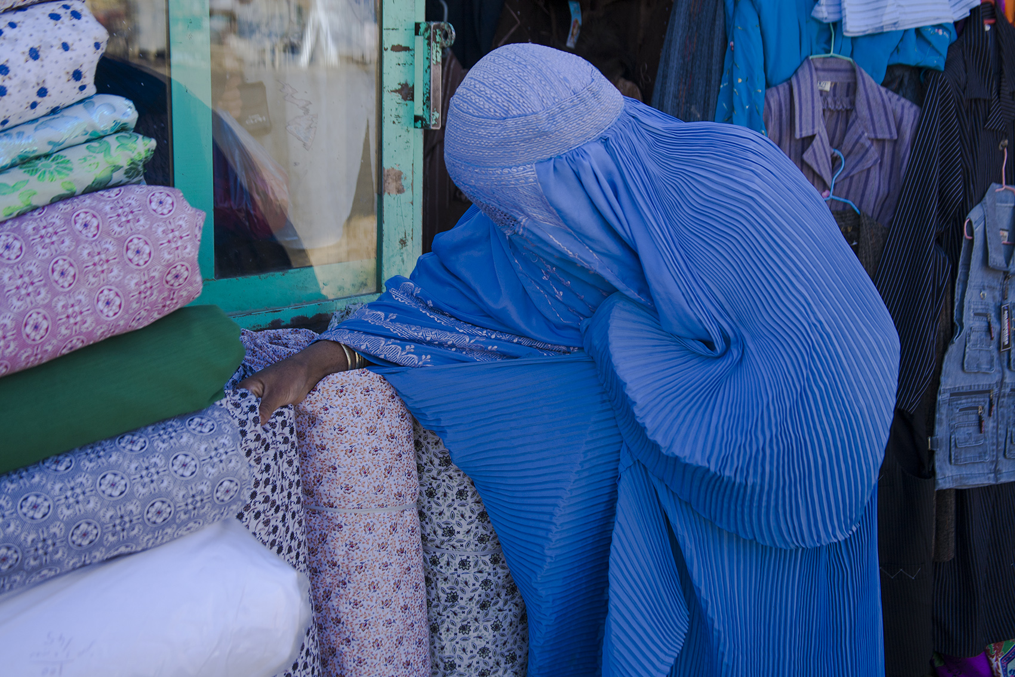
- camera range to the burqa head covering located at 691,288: 101cm.
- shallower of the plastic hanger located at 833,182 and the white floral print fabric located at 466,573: The white floral print fabric.
